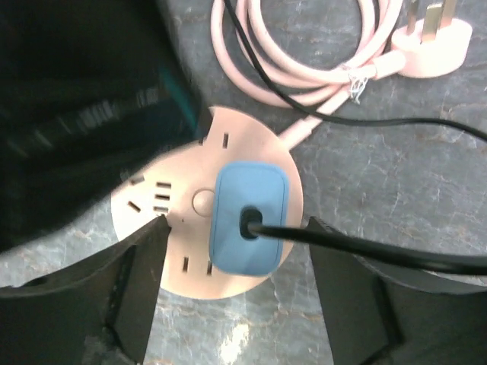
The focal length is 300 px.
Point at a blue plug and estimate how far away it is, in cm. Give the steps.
Pixel: (253, 189)
Endpoints: (243, 274), (255, 162)
Size in the image = sqrt((255 - 243)^2 + (274 - 162)^2) = 113 px
True size: about 4.2 cm
Distance = focal length * true size / size in the image = 300 * 4.2 / 113 = 11.2 cm
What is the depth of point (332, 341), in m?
0.11
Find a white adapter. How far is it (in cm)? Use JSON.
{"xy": [434, 42], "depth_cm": 14.9}
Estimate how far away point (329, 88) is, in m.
0.17
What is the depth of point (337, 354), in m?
0.11
